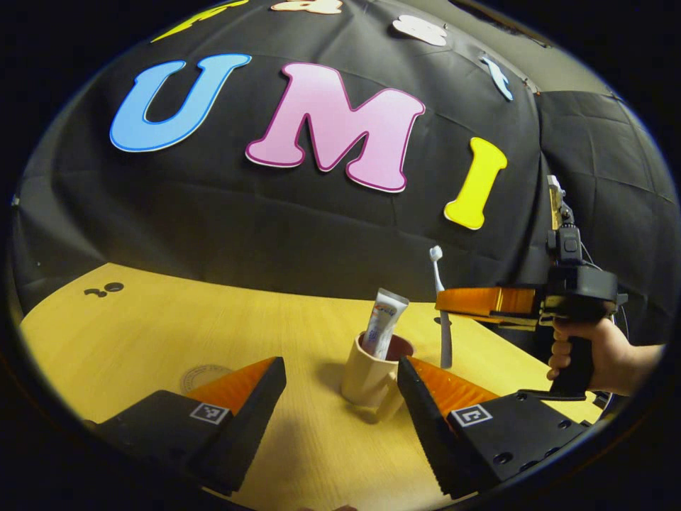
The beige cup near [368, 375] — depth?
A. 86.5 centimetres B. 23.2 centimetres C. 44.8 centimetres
B.
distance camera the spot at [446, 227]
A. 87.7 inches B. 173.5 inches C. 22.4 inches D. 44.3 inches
C.
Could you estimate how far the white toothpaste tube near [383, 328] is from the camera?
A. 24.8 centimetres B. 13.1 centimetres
A.
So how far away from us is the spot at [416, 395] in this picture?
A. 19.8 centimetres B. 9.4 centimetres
B.
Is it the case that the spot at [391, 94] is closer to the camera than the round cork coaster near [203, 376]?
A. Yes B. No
B.
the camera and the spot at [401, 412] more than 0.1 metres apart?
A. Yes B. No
A.
